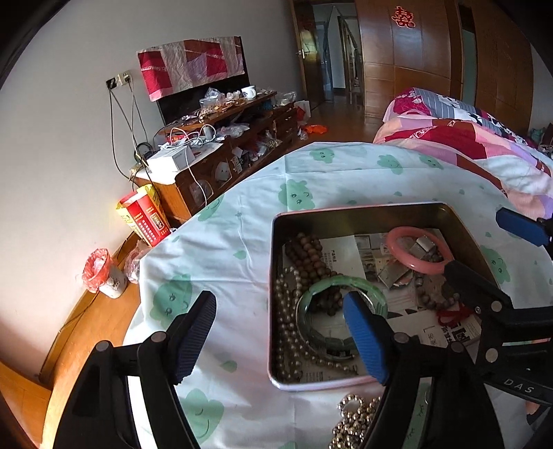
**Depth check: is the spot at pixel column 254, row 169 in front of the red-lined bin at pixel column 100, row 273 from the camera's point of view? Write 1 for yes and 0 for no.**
0

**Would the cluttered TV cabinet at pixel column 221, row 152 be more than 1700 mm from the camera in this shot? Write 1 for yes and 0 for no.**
0

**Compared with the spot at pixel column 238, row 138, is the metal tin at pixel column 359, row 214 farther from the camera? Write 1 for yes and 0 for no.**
0

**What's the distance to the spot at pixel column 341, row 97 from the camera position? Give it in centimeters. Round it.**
366 cm

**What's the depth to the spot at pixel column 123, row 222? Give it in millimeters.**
1101 mm

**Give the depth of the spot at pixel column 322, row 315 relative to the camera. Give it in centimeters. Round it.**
17 cm

